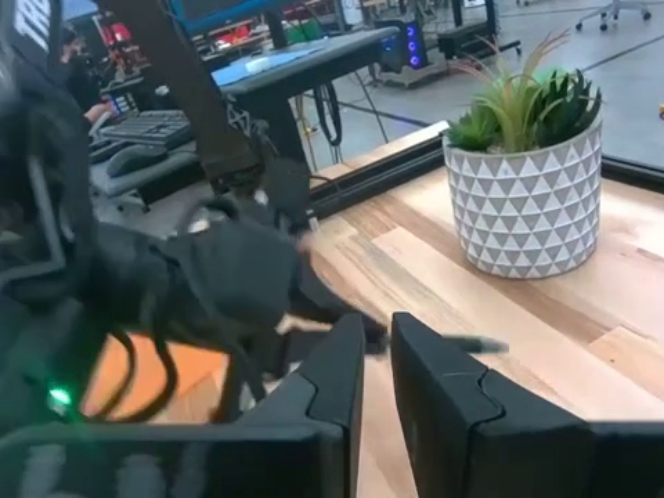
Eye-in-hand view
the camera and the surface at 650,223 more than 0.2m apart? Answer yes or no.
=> yes
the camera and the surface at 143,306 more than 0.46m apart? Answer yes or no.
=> no
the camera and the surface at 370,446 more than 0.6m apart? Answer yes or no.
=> no
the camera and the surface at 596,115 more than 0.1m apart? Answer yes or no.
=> yes
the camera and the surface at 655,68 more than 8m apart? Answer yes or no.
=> no
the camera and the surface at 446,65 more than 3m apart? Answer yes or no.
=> yes
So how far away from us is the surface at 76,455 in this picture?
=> 0.035m
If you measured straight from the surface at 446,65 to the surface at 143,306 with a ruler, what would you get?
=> 4.961m
